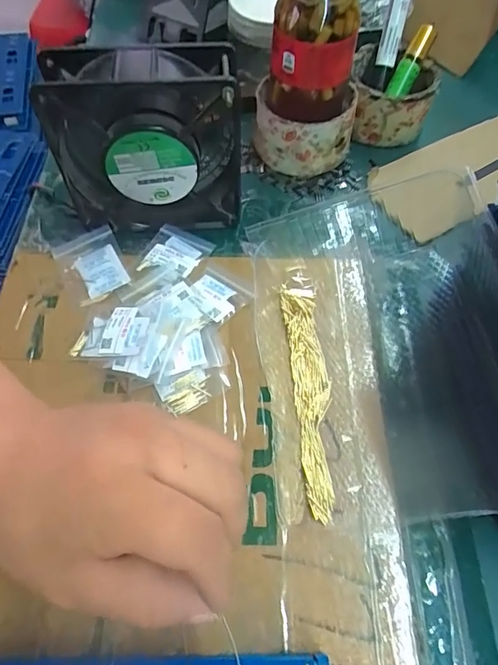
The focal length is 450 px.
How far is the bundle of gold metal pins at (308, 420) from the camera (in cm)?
27.9
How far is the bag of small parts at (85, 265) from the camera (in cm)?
32.7
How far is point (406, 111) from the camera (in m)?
0.37
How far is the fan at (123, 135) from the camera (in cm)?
30.6
